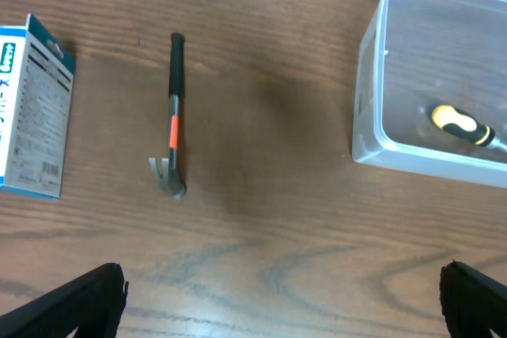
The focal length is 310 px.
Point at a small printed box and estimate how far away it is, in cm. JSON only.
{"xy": [32, 71], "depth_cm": 25.4}
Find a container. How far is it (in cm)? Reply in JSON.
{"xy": [487, 56], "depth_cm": 41.2}
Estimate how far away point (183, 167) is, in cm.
31.8
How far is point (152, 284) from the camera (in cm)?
28.9
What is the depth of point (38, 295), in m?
0.27
